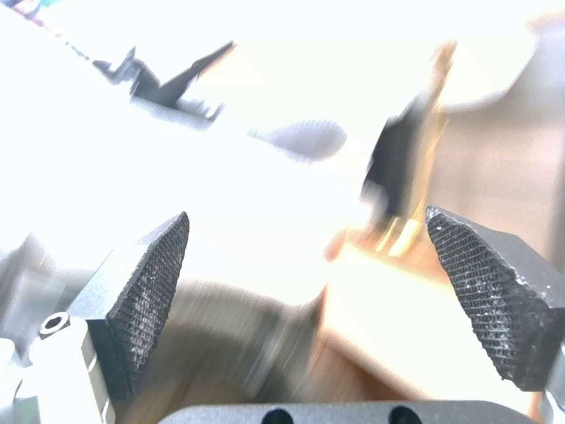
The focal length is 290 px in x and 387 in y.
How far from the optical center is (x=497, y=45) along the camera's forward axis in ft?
1.801

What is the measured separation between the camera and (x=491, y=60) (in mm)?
549

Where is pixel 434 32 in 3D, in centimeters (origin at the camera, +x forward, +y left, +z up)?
(56.3, -29.9, 26.6)

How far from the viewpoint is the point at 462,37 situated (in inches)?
21.67

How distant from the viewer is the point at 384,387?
521 mm

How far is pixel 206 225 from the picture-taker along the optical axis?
47.1 centimetres

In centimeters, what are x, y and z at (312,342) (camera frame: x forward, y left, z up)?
(60.7, -6.0, -20.8)

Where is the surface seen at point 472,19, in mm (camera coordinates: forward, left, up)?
(544, -361, 276)

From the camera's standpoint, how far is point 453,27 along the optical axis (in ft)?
1.802

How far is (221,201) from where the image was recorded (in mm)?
489

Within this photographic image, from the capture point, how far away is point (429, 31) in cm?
56.8

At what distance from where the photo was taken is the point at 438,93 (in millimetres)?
696
